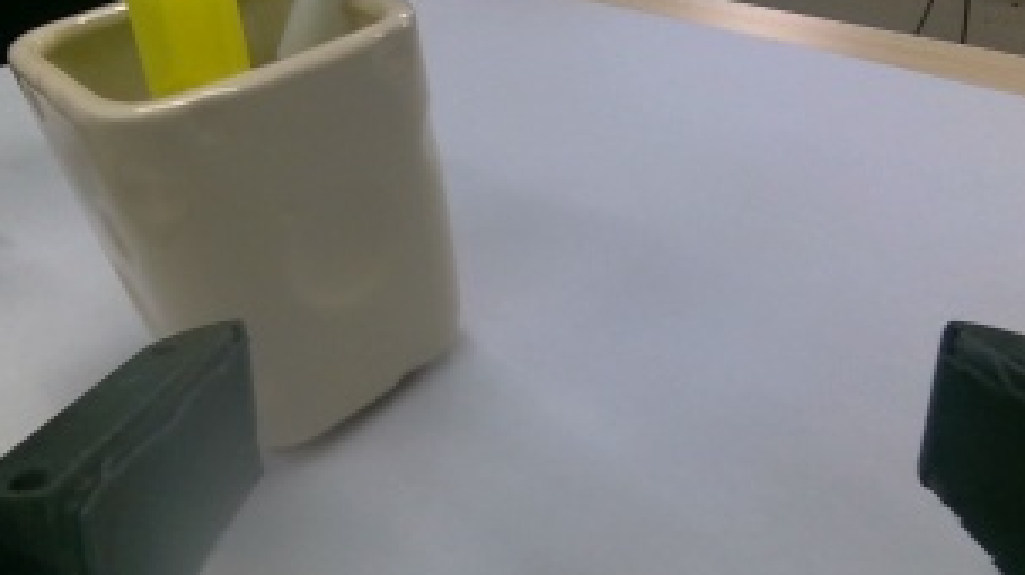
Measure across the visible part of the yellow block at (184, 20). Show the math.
Actual size ≈ 2.4 cm
Edges: (133, 34), (237, 6)
Size in the image = sqrt((237 - 133)^2 + (34 - 6)^2) = 108 px
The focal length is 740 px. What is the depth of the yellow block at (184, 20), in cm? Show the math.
Distance from the camera = focal length * actual size / size in the image = 740 * 2.4 / 108 = 16.4 cm
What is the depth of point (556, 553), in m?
0.181
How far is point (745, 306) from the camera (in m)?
0.244
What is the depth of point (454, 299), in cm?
22.3
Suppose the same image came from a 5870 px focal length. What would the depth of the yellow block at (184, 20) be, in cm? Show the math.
Distance from the camera = focal length * actual size / size in the image = 5870 * 2.4 / 108 = 130.4 cm
